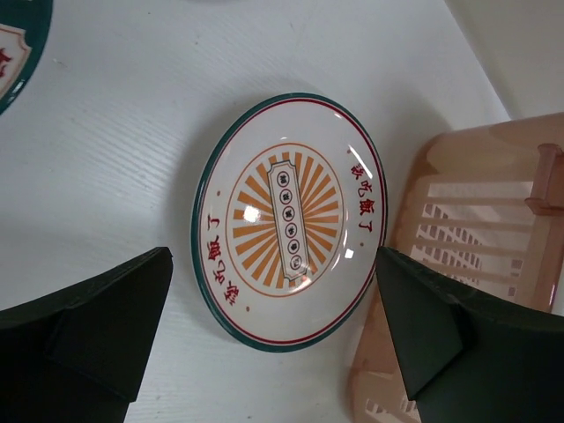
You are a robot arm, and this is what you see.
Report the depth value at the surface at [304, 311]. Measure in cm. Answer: 29.8
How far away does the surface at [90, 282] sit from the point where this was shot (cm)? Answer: 10.3
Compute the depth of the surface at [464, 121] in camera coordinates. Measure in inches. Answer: 18.0
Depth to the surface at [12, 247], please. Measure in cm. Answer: 17.1
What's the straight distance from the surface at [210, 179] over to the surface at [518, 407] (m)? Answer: 0.186
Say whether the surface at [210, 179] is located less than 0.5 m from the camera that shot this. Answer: yes
